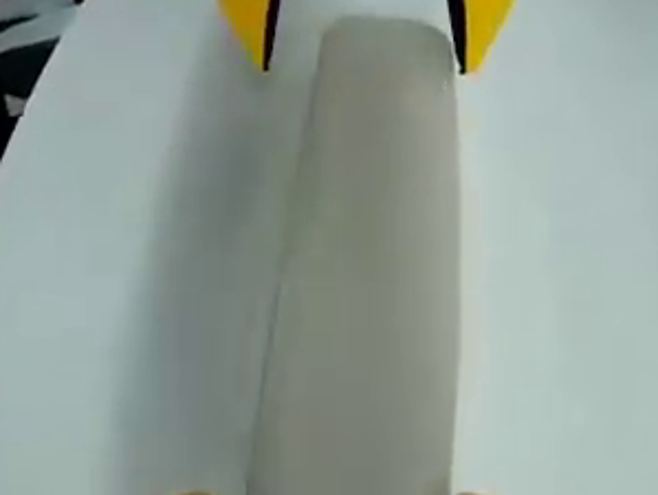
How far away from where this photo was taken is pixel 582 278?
171 mm

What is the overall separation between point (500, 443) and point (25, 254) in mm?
202

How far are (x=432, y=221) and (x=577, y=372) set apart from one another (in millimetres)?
82

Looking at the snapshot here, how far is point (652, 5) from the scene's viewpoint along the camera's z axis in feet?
0.921

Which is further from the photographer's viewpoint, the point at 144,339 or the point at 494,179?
the point at 494,179

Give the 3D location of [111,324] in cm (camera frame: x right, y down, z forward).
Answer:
(-8.1, 2.7, 15.6)

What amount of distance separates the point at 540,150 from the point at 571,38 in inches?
4.30

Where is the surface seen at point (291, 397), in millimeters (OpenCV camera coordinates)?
(-10, 41, 123)

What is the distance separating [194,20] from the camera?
0.228m

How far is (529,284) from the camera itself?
169mm

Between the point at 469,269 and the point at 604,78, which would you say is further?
the point at 604,78

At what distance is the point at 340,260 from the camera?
0.148 meters

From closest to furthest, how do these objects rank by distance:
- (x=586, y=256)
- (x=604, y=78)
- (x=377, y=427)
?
(x=377, y=427) → (x=586, y=256) → (x=604, y=78)

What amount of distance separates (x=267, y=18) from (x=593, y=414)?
19.3 cm

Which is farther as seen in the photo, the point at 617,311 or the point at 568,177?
the point at 568,177

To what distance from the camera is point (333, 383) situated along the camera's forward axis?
0.413ft

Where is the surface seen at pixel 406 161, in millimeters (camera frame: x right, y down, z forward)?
(26, -30, 158)

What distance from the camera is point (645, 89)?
0.228 meters

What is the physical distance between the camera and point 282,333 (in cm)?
13.6

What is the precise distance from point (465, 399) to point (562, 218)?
9.1cm

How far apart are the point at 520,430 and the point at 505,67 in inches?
7.08

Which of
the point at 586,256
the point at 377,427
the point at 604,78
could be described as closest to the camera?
the point at 377,427

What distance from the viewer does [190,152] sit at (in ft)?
0.618
